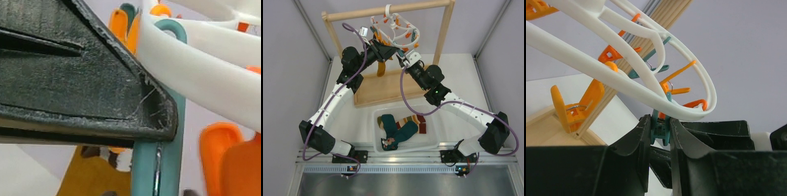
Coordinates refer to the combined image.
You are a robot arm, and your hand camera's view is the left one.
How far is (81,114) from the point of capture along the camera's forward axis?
119 mm

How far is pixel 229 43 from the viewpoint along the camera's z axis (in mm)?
145

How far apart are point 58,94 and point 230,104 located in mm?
53

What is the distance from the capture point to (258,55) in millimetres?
144

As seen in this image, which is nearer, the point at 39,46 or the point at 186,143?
the point at 39,46

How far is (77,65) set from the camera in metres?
0.123

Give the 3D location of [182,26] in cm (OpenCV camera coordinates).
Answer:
(1.9, -2.5, 14.1)

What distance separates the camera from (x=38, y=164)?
80.2cm

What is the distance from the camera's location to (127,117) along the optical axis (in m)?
0.121

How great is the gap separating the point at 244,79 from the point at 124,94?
4.3 centimetres

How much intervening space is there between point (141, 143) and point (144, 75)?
2.2cm

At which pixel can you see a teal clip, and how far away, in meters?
[157, 193], 0.118 meters

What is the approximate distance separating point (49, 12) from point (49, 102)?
0.094 feet

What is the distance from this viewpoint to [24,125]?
11.7 cm

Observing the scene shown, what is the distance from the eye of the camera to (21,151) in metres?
0.821

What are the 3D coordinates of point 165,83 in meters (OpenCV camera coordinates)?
(0.011, -0.004, 0.117)

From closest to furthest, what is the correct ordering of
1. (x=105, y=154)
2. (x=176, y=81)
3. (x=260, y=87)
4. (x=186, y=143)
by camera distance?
(x=260, y=87) → (x=176, y=81) → (x=105, y=154) → (x=186, y=143)

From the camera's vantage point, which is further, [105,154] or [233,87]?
[105,154]
